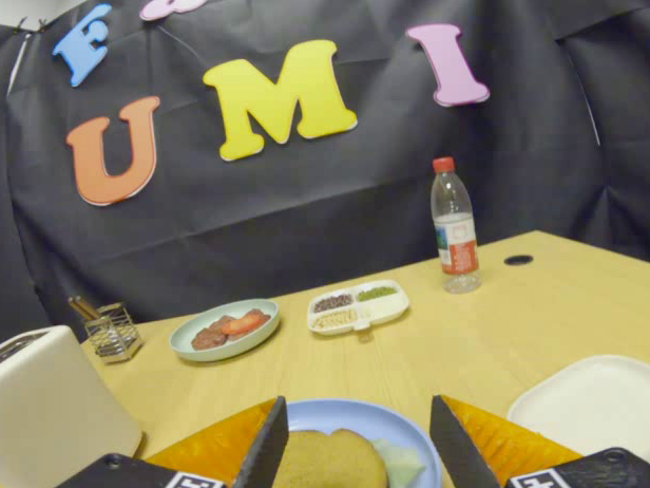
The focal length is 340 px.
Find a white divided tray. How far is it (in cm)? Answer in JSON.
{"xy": [358, 304], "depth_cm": 53.7}
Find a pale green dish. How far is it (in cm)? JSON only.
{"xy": [225, 330], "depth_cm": 52.4}
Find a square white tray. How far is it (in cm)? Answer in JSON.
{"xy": [611, 405], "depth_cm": 18.6}
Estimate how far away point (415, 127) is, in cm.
81.5
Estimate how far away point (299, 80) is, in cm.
75.5
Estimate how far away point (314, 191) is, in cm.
80.3
